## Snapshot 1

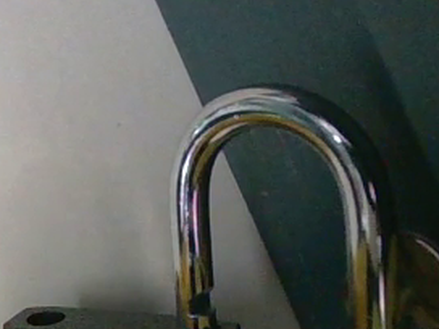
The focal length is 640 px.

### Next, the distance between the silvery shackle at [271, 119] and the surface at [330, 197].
~0.017 m

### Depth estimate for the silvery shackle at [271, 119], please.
~0.070 m

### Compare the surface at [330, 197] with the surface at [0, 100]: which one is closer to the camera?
the surface at [330, 197]

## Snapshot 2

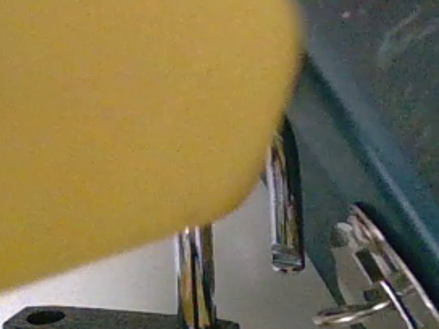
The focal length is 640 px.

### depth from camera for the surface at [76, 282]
~0.130 m

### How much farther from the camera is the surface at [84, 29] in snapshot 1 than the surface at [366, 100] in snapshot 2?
0.045 m

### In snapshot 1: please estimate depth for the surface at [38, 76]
~0.104 m

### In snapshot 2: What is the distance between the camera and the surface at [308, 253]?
~0.122 m

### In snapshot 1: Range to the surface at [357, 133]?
~0.066 m

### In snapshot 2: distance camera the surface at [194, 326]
~0.081 m

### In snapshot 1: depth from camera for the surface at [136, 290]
~0.105 m

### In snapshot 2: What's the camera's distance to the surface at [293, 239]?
~0.094 m

